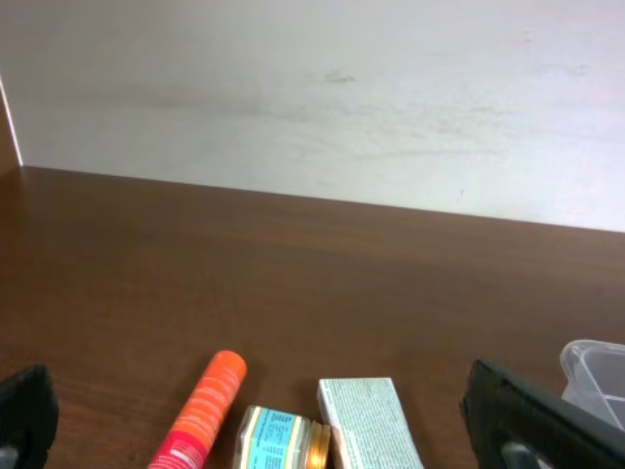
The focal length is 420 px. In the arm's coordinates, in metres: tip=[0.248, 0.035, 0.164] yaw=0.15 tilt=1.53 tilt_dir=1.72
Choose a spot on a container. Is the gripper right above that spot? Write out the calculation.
Container: pixel (623, 377)
Spot straight below the gripper: below the picture
Gap right in the picture ≈ 0.243 m
Gap up in the picture ≈ 0.132 m
Picture right, in the arm's axes = (cos(yaw), sin(yaw)) = (cos(0.15), sin(0.15)) = (0.989, 0.149)
Picture up, in the arm's axes = (-sin(yaw), cos(yaw)) = (-0.149, 0.989)
Move = gap right × picture right + gap up × picture up = 0.243 × (0.989, 0.149) + 0.132 × (-0.149, 0.989) = (0.221, 0.167) m
New position = tip + move = (0.248, 0.035) + (0.221, 0.167) = (0.469, 0.202) m
Length of the move = √(0.221² + 0.167²) = 0.277 m
Lined up (within 0.02 m)? 0.277 ≥ 0.02, so no
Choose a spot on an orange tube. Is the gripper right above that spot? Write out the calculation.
Orange tube: pixel (189, 442)
Spot straight below the gripper: below the picture
Gap right in the picture ≈ -0.037 m
Gap up in the picture ≈ 0.091 m
Picture right, in the arm's axes = (cos(yaw), sin(yaw)) = (cos(0.15), sin(0.15)) = (0.989, 0.149)
Picture up, in the arm's axes = (-sin(yaw), cos(yaw)) = (-0.149, 0.989)
Move = gap right × picture right + gap up × picture up = -0.037 × (0.989, 0.149) + 0.091 × (-0.149, 0.989) = (-0.050, 0.084) m
New position = tip + move = (0.248, 0.035) + (-0.050, 0.084) = (0.198, 0.119) m
Length of the move = √((-0.050)² + 0.084²) = 0.098 m
Lined up (within 0.02 m)? 0.098 ≥ 0.02, so no
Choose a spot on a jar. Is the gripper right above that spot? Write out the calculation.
Jar: pixel (281, 440)
Spot straight below the gripper: below the picture
Gap right in the picture ≈ 0.015 m
Gap up in the picture ≈ 0.088 m
Picture right, in the arm's axes = (cos(yaw), sin(yaw)) = (cos(0.15), sin(0.15)) = (0.989, 0.149)
Picture up, in the arm's axes = (-sin(yaw), cos(yaw)) = (-0.149, 0.989)
Move = gap right × picture right + gap up × picture up = 0.015 × (0.989, 0.149) + 0.088 × (-0.149, 0.989) = (0.002, 0.089) m
New position = tip + move = (0.248, 0.035) + (0.002, 0.089) = (0.250, 0.124) m
Length of the move = √(0.002² + 0.089²) = 0.089 m
Lined up (within 0.02 m)? 0.089 ≥ 0.02, so no
